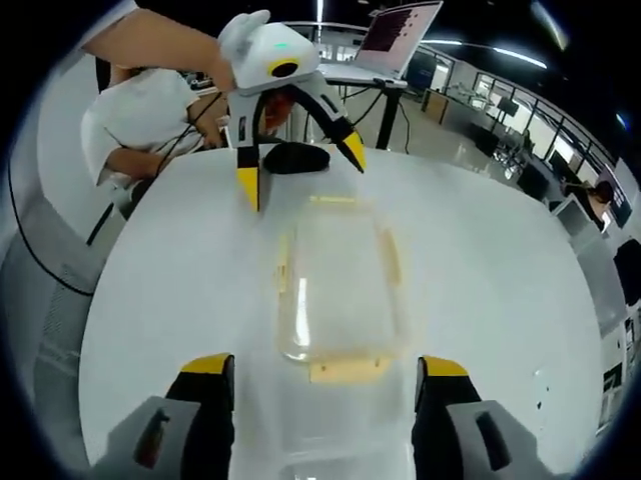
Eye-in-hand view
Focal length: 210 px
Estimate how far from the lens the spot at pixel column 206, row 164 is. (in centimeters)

Somewhere near 31.3 centimeters.

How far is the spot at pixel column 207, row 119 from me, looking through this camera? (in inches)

21.8 inches from the camera.

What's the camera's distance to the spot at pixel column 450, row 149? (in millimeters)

I'd estimate 2321 millimeters.

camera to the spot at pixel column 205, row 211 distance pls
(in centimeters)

About 24.2 centimeters.

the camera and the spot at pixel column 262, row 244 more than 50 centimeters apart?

No

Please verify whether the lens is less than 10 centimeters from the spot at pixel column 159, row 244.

No

